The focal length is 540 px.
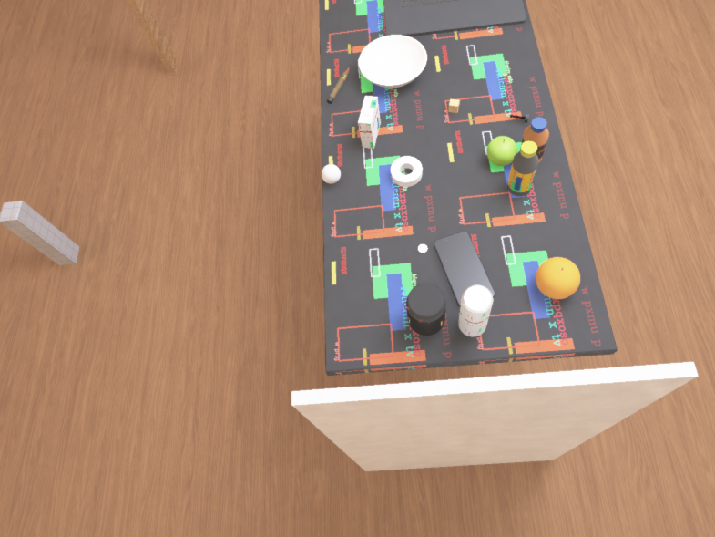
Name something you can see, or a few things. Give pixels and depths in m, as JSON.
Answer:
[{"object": "phone", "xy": [461, 263], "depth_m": 1.100}, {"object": "jar", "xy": [426, 309], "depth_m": 0.969}, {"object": "bottle", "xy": [523, 170], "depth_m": 1.078}, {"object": "ball", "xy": [331, 173], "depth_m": 1.198}]

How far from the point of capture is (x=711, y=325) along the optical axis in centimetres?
174.2

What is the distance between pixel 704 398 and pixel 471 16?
1317mm

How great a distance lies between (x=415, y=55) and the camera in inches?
52.90

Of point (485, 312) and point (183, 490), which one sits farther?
point (183, 490)

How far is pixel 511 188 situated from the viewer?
1.151 metres

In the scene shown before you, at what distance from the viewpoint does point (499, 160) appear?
3.816 feet

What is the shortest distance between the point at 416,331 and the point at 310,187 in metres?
1.245

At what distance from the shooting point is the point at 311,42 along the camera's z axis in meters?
2.517

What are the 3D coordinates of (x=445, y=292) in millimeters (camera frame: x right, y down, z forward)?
(177, 47, 1087)

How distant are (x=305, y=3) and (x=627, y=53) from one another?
148.2 cm

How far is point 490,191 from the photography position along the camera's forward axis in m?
1.175

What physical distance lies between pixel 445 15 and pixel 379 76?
25.2 cm

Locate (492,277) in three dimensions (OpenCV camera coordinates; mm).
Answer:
(270, 18, 1088)

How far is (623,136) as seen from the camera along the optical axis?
209.0cm

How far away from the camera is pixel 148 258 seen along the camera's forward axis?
2113 mm

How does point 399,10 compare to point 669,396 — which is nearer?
point 399,10

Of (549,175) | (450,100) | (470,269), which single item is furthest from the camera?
(450,100)
